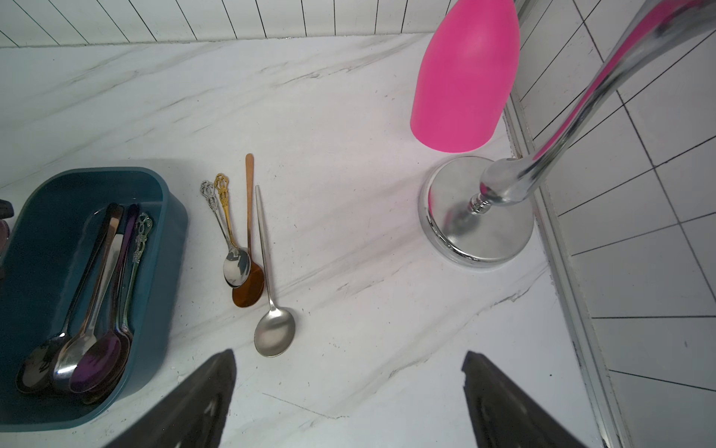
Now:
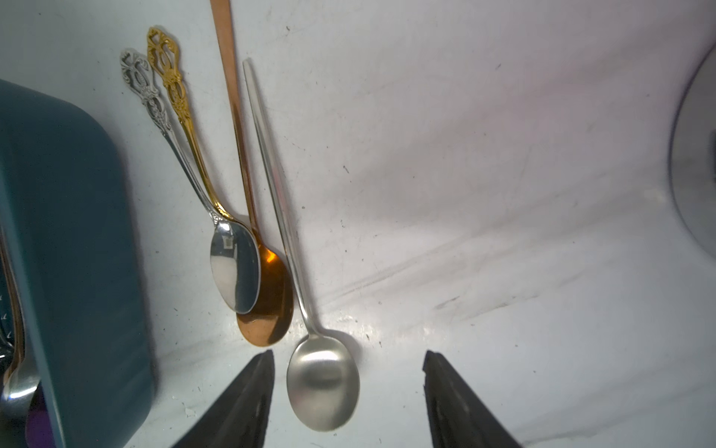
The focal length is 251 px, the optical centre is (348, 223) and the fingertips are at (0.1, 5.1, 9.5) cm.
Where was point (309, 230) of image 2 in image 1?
[276, 253]
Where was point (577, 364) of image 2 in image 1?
[408, 316]
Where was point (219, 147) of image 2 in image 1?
[238, 217]
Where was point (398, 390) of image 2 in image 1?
[318, 342]
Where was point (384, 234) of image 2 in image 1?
[312, 254]
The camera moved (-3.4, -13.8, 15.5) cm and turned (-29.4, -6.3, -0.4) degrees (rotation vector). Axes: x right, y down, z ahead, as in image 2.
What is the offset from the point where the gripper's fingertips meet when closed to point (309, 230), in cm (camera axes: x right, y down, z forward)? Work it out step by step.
Same point in image 1: (276, 253)
Lens distortion: small
Corrected for the turn = (276, 253) rotated by (29.4, 6.3, 0.4) degrees = (302, 119)
Shift in y = 119 − 230 = -111 px
Pixels from centre = 119 − 223 = -104 px
Depth = (focal length × move down − pixels from centre × move ahead) / shift = (251 × (-13.8) − (-104) × 15.5) / (-111) = (-3463.8 − (-1612)) / (-111) = -1851.8 / (-111) = 16.7 cm
Right of the camera = (x − centre x) × depth / focal length = (309 − 348) × 16.7 / 251 = -2.6 cm
Down from the camera = (y − centre y) × depth / focal length = (230 − 223) × 16.7 / 251 = 0.5 cm
From the fingertips = (right, down, depth) − fingertips = (-2.6, 0.5, 16.7) − (0.1, 5.1, 9.5) = (-2.7, -4.6, 7.2) cm
If I closed now, would that point be between the fingertips? no
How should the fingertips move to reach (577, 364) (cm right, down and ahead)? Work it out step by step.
Same point in image 1: (408, 316)
Lens distortion: small
Corrected for the turn = (408, 316) rotated by (29.4, 6.3, 0.4) degrees = (434, 184)
Shift in y = 184 − 364 = -180 px
Pixels from centre = 184 − 223 = -39 px
Depth = (focal length × move down − pixels from centre × move ahead) / shift = (251 × (-13.8) − (-39) × 15.5) / (-180) = (-3463.8 − (-604.5)) / (-180) = -2859.3 / (-180) = 15.9 cm
Right of the camera ≈ 14.6 cm
Down from the camera ≈ 8.4 cm
From the fingertips = (right, down, depth) − fingertips = (14.6, 8.4, 15.9) − (0.1, 5.1, 9.5) = (14.5, 3.3, 6.4) cm
If I closed now, would that point be between the fingertips? no
